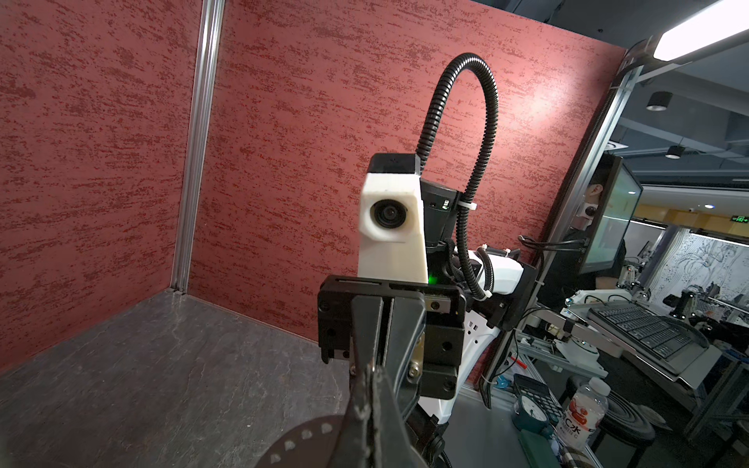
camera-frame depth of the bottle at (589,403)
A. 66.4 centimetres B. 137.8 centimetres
A. 66.4 centimetres
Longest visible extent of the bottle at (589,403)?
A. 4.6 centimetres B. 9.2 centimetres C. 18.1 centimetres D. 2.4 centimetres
C. 18.1 centimetres
